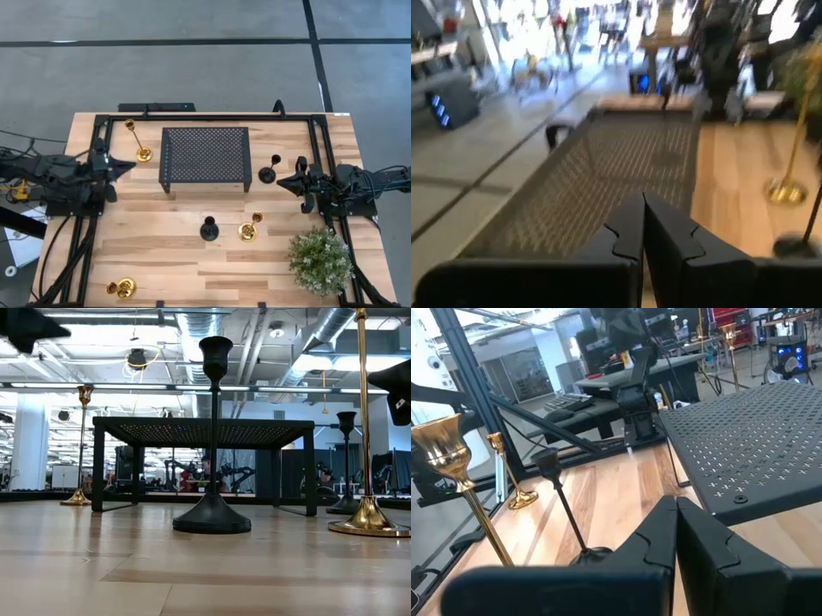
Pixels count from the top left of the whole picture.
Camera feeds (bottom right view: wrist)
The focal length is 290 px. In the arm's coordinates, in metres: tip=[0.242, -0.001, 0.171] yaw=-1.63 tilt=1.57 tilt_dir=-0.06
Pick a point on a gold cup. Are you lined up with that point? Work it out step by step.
Gold cup: at (438, 443)
Spot straight below the gripper: (702, 613)
Gap right in the picture ≈ -0.125 m
Gap up in the picture ≈ 0.062 m
Picture right, in the arm's axes = (cos(yaw), sin(yaw)) = (cos(-1.63), sin(-1.63)) = (-0.059, -0.998)
Picture up, in the arm's axes = (-sin(yaw), cos(yaw)) = (0.998, -0.059)
Move = gap right * picture right + gap up * picture up = -0.125 * (-0.059, -0.998) + 0.062 * (0.998, -0.059) = (0.069, 0.121) m
New position = tip + move = (0.242, -0.001) + (0.069, 0.121) = (0.311, 0.120) m
Length of the move = sqrt(0.069^2 + 0.121^2) = 0.139 m
Lined up (within 0.02 m)? 0.139 >= 0.02, so no
